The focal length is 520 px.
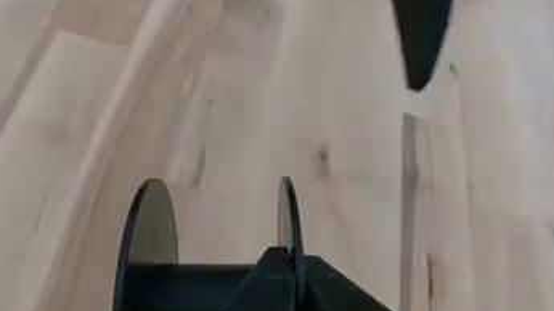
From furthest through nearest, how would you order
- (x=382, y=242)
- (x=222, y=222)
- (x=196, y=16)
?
(x=196, y=16) > (x=382, y=242) > (x=222, y=222)

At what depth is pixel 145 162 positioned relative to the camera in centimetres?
27.4

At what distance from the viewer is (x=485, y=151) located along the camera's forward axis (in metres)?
0.353

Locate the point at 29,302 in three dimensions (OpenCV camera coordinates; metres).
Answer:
(-0.109, 0.065, 0.219)

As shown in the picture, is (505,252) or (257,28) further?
(257,28)

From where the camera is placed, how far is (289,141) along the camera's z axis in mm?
310

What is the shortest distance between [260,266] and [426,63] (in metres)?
0.071

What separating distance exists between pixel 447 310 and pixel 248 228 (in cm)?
11.5

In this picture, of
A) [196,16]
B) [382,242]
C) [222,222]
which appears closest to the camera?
[222,222]

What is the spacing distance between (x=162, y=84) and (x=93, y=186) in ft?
0.262

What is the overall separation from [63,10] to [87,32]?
0.076ft

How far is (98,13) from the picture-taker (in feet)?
1.062

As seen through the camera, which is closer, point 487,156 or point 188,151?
point 188,151

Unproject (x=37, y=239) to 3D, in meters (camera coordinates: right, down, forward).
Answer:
(-0.112, 0.039, 0.235)

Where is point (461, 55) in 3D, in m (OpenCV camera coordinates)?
(0.137, -0.075, 0.403)

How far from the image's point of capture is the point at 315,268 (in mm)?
96

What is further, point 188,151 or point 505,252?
point 505,252

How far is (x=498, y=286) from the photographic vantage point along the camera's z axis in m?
0.296

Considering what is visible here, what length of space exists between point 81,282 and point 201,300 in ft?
0.509

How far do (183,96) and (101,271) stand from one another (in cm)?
11.6

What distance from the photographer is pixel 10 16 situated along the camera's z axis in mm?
302

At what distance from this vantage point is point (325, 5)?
39.0cm

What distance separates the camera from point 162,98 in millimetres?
302
